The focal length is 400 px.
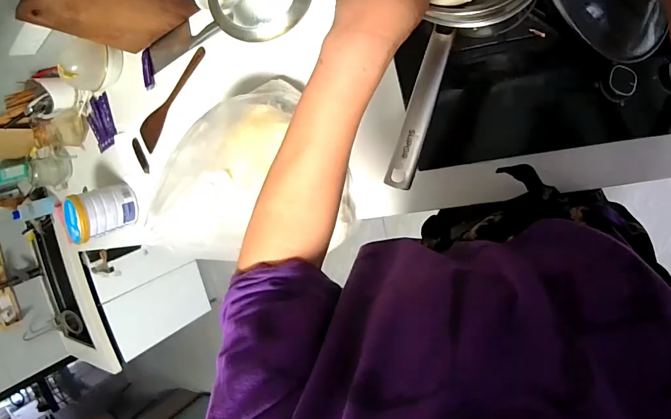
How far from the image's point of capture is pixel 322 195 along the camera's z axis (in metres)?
0.312

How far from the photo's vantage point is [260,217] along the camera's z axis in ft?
1.056

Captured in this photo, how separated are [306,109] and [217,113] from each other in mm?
366

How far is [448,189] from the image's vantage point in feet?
2.278

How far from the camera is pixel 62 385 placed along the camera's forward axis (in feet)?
14.428

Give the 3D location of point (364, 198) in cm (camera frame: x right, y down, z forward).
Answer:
(4.8, -1.8, 66.8)

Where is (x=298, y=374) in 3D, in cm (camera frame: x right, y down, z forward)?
(-2.4, 10.2, 23.3)

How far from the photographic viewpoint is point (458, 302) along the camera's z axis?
0.248 meters

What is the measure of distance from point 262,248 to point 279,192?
48mm

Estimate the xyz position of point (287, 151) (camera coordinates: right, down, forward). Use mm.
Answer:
(-38, -45, 308)

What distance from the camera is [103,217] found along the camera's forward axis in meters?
0.903

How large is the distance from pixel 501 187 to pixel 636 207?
836 millimetres

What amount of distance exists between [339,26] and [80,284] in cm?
156.6

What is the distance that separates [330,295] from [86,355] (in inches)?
70.48

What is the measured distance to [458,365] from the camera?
8.15 inches

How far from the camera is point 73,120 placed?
108.3 centimetres

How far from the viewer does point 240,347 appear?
0.260m
